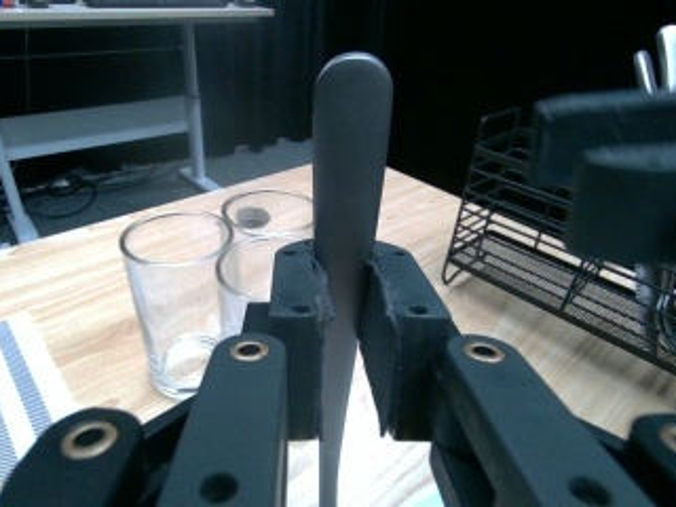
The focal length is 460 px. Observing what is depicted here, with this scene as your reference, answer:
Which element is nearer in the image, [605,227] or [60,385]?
[605,227]

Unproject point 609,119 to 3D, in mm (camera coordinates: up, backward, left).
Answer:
(33, -120, -67)

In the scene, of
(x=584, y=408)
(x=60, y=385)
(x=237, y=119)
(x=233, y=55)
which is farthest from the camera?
(x=237, y=119)

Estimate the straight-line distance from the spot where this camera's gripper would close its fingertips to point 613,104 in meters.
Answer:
0.082

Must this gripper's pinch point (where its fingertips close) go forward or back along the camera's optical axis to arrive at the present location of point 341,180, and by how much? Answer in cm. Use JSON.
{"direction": "back", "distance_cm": 2.2}

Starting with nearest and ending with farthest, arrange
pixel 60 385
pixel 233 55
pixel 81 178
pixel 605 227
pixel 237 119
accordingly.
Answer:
pixel 605 227 → pixel 60 385 → pixel 81 178 → pixel 233 55 → pixel 237 119

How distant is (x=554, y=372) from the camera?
0.348 m

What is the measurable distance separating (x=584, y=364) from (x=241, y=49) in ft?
7.048

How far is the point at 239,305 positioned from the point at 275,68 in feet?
7.555

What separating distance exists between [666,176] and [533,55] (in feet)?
4.207

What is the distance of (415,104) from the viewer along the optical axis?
1512mm

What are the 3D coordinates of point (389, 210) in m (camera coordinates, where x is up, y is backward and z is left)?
(0.051, -0.546, -0.059)

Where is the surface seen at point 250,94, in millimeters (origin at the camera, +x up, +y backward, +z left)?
(798, -2263, 442)

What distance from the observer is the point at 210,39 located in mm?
2004

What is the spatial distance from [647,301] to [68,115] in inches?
71.08

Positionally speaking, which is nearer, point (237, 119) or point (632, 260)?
point (632, 260)

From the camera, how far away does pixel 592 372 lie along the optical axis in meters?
0.352

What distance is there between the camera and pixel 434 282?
43.1cm

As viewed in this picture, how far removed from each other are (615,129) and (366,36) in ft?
4.692

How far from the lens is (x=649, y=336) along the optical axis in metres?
0.324

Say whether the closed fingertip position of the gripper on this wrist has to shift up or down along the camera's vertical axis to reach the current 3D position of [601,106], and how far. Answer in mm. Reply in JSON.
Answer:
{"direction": "up", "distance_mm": 44}

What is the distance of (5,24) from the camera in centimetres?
102.4

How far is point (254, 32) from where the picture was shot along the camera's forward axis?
2130 mm

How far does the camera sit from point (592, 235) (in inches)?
4.08

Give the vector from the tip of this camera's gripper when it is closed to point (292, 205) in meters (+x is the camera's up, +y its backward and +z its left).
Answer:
(0.040, -0.199, 0.030)

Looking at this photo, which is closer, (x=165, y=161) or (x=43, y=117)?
(x=43, y=117)

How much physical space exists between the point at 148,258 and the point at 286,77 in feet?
7.547
